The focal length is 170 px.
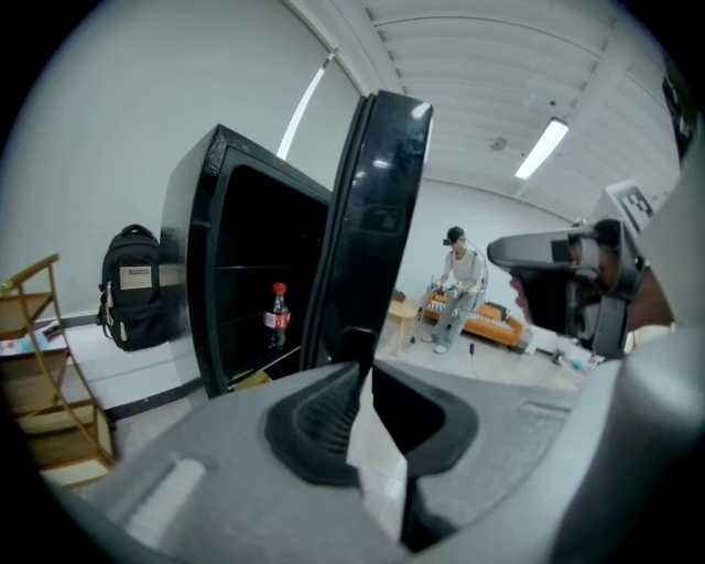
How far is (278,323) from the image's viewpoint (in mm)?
346

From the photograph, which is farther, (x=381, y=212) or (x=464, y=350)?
(x=464, y=350)

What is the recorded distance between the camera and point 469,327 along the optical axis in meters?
2.526

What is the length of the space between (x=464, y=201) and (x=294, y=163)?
3.189 m

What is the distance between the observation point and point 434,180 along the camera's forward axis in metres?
2.949

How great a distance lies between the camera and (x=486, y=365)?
1.776 metres

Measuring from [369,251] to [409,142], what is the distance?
0.080 meters

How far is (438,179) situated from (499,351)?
10.945ft

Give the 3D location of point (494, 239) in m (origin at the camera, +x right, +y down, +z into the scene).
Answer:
(2.613, -0.806, 2.658)

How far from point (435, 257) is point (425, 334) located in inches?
63.42

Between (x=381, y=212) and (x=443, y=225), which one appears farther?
(x=443, y=225)

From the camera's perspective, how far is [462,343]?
7.350 feet

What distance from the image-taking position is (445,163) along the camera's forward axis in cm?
251.5

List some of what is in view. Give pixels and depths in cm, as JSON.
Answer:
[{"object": "cola bottle", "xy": [278, 314], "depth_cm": 34.4}]

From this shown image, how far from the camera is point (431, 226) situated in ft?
10.166

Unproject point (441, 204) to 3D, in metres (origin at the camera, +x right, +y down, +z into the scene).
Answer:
(1.647, -1.542, 2.970)

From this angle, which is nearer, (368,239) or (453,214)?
(368,239)

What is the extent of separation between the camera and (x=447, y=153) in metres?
2.206
